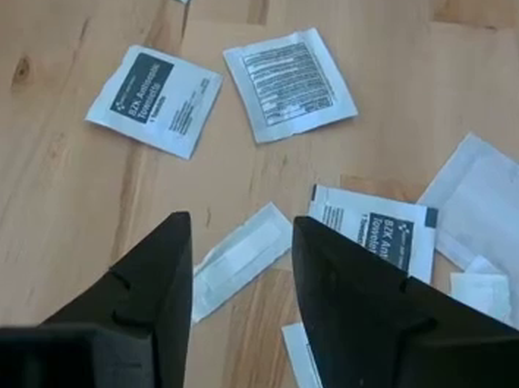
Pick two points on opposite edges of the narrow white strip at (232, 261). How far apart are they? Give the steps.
True size ~ 2.1 cm
Edge pixels: (218, 244), (249, 281)
Apparent size = sqrt((249 - 218)**2 + (281 - 244)**2) = 48 px
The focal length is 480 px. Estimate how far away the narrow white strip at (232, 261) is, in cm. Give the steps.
Depth = focal length * true size / apparent size = 480 * 2.1 / 48 = 21.0 cm
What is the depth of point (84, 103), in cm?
24.6
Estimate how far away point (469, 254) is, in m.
0.21
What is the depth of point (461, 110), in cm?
23.3
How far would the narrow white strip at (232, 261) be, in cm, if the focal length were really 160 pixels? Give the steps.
Depth = focal length * true size / apparent size = 160 * 2.1 / 48 = 7.0 cm
